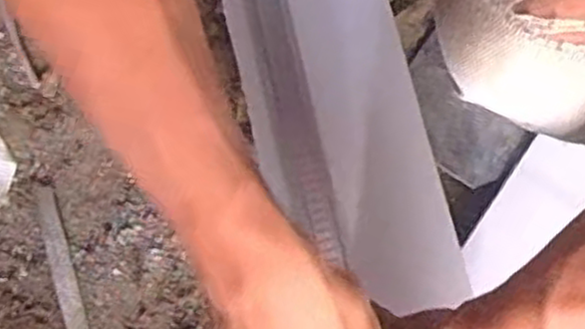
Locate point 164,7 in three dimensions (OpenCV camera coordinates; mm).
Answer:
(-46, -57, 271)

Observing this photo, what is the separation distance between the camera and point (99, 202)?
53.9cm

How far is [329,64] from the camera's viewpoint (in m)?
0.54

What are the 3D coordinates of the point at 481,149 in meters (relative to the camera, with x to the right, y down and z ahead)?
(0.134, -0.011, 0.543)

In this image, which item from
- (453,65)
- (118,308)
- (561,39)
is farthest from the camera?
(118,308)

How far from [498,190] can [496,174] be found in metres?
0.01

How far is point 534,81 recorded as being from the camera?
280 mm

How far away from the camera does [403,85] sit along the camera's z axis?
548mm

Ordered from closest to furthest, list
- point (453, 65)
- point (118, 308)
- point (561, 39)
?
1. point (561, 39)
2. point (453, 65)
3. point (118, 308)

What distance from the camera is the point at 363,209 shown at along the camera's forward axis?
1.681ft

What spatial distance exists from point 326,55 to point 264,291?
0.27 m

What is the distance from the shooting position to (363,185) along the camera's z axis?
20.37 inches

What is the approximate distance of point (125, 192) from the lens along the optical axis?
0.54m

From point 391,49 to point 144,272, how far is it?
0.786 ft

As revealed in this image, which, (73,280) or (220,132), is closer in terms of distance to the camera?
(220,132)

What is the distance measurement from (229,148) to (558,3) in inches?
4.95

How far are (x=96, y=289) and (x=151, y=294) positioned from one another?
0.131 feet

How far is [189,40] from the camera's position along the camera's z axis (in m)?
0.28

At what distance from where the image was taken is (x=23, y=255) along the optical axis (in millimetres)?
530

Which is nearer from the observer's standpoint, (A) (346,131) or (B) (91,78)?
(B) (91,78)

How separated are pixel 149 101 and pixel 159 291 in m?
0.28

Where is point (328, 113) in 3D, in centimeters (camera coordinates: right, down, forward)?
(2.5, -3.6, 52.9)

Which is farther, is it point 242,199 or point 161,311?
point 161,311
